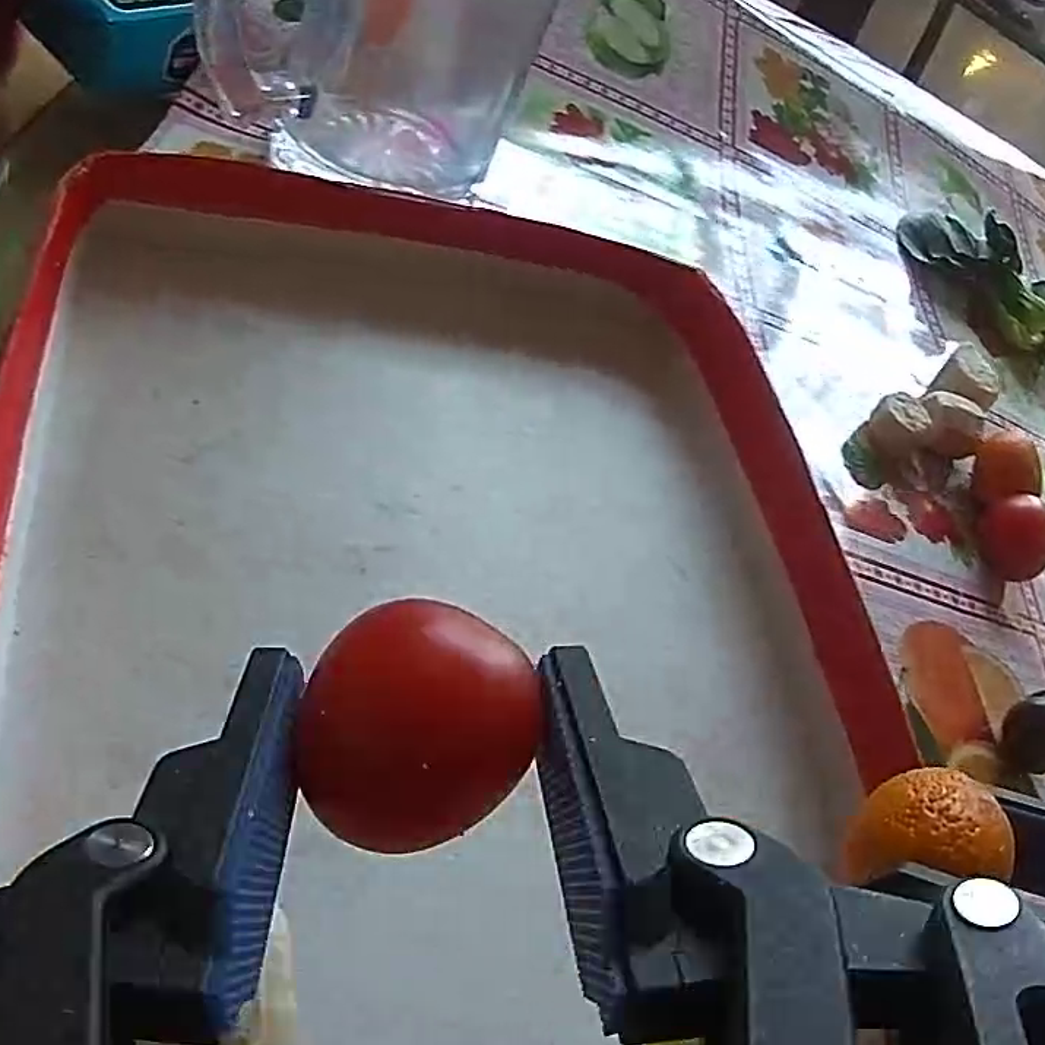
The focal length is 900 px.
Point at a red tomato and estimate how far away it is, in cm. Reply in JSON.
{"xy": [424, 706], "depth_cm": 10.4}
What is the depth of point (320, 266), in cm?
26.1
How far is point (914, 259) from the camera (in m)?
0.431
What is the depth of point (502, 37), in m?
0.266
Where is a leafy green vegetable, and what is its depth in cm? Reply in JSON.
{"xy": [1041, 323], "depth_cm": 40.1}
